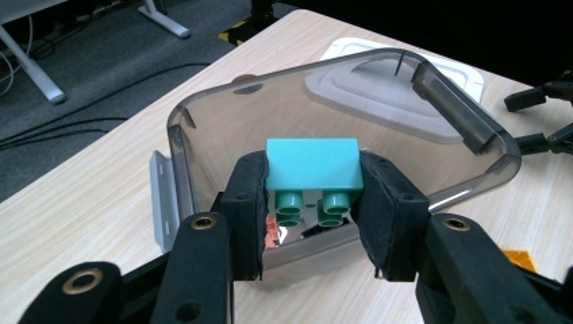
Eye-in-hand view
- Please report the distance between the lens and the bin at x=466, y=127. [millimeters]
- 240 millimeters
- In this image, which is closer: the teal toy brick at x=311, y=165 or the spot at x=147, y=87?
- the teal toy brick at x=311, y=165
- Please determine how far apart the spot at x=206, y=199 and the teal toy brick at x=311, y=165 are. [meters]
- 0.162 meters
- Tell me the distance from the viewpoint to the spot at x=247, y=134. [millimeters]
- 308 millimeters
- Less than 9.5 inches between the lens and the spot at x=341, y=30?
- no
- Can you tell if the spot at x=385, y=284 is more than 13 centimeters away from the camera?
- yes
